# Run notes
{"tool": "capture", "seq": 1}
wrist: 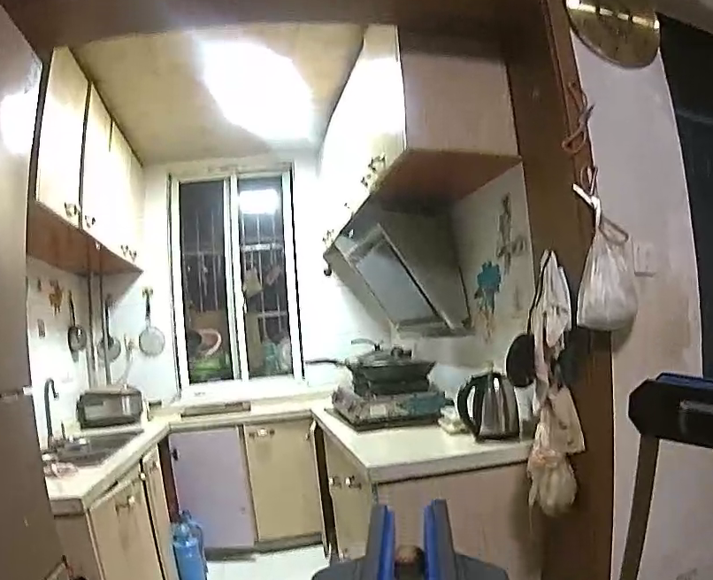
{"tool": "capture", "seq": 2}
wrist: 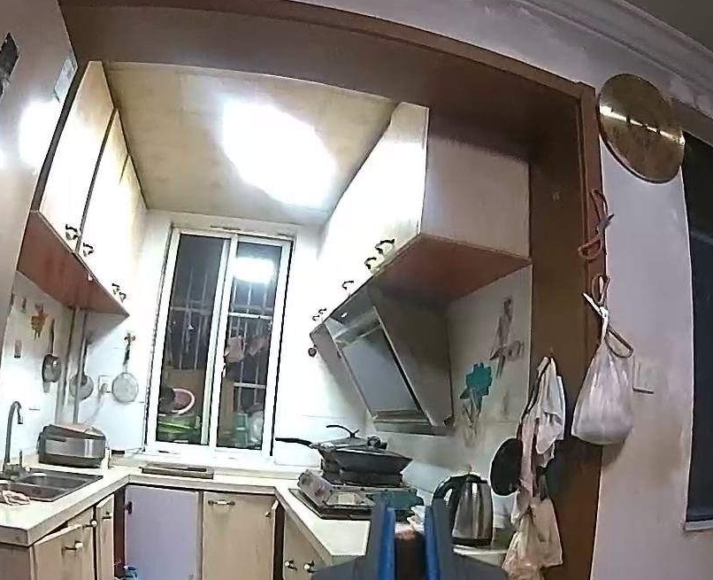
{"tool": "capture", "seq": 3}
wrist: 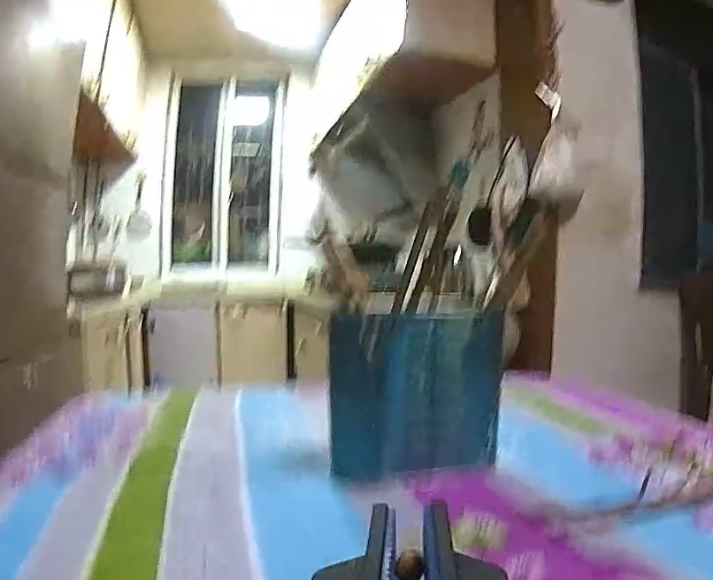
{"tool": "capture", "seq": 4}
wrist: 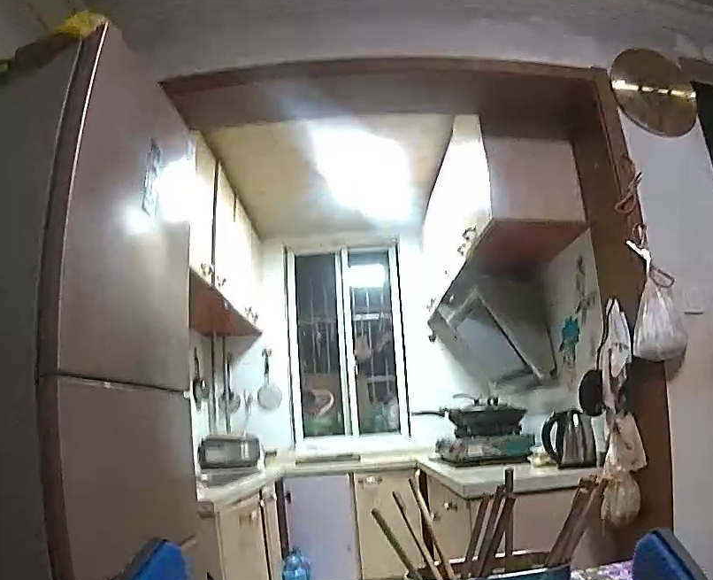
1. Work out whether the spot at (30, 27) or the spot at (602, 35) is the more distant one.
The spot at (602, 35)
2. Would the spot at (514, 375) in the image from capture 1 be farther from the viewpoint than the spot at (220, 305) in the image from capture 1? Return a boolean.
False
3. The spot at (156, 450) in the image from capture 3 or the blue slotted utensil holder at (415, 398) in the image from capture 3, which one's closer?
The blue slotted utensil holder at (415, 398) in the image from capture 3
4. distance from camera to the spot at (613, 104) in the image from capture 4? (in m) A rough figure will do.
About 1.6 m
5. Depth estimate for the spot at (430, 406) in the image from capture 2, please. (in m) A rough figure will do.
About 2.0 m
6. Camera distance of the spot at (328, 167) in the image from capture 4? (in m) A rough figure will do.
About 2.9 m
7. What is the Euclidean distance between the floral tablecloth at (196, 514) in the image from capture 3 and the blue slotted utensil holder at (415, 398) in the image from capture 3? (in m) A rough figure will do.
About 0.2 m
